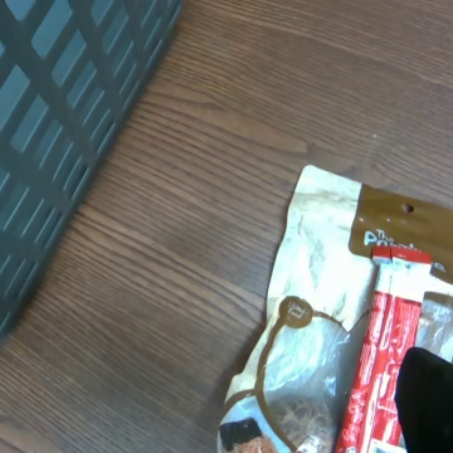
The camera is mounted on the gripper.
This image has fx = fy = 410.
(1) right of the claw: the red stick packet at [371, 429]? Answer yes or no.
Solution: yes
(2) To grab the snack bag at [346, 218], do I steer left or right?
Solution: right
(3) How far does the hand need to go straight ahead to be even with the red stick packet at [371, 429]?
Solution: 8.7 centimetres
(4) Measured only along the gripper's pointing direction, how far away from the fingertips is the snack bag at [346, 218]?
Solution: 19.4 centimetres
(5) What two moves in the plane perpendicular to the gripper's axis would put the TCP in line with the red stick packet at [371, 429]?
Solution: right: 11.4 centimetres, down: 13.4 centimetres
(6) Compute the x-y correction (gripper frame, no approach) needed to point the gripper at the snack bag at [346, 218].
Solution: right: 12.3 centimetres, down: 4.9 centimetres
